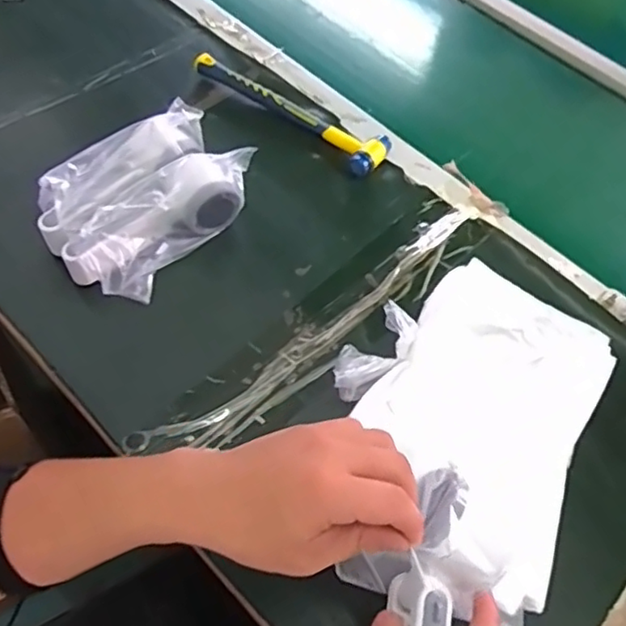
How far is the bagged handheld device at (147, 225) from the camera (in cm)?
55.8
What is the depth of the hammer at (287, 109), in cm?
69.1
